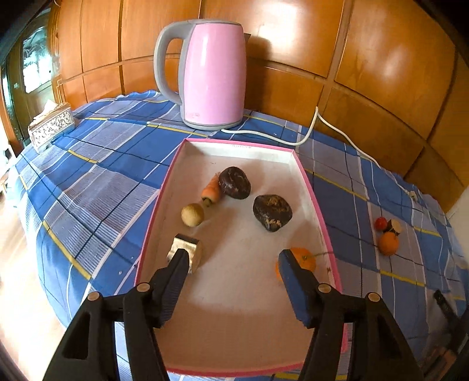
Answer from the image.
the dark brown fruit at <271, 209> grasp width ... 45mm
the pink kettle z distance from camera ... 244mm
